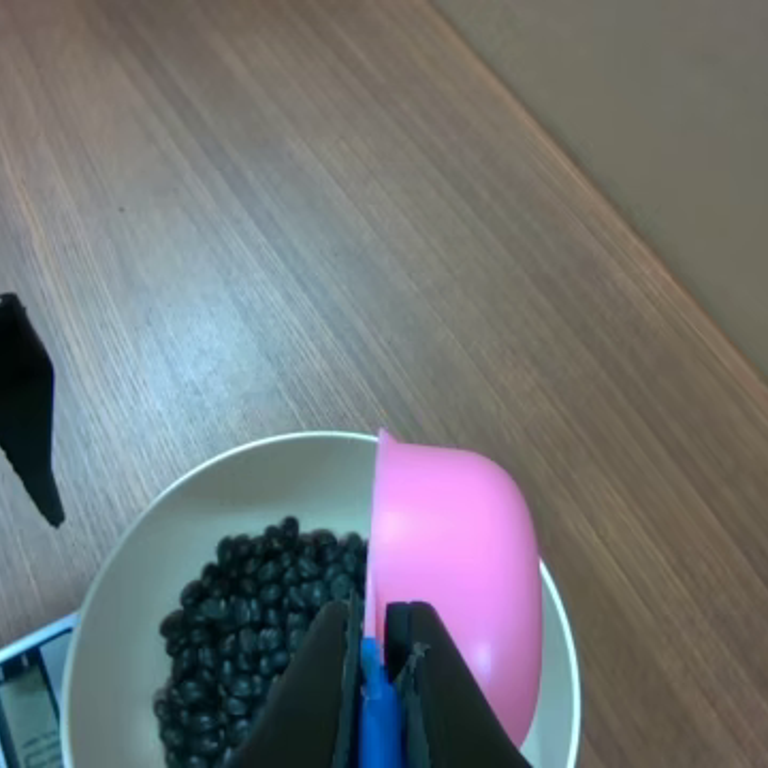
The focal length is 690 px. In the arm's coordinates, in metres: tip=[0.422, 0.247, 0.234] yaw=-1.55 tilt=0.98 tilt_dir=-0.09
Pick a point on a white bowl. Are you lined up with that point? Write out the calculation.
White bowl: pixel (299, 476)
Going straight down, the gripper lands at: (290, 744)
Gap right in the picture: about -0.007 m
Gap up in the picture: about 0.092 m
Picture right, in the arm's axes = (cos(yaw), sin(yaw)) = (cos(-1.55), sin(-1.55)) = (0.021, -1.000)
Picture up, in the arm's axes = (-sin(yaw), cos(yaw)) = (1.000, 0.021)
Move = gap right * picture right + gap up * picture up = -0.007 * (0.021, -1.000) + 0.092 * (1.000, 0.021) = (0.092, 0.009) m
Goal = tip + move = (0.422, 0.247) + (0.092, 0.009) = (0.514, 0.256) m
Distance to move = sqrt(0.092^2 + 0.009^2) = 0.092 m
Lined up (within 0.02 m)? 0.092 >= 0.02, so no
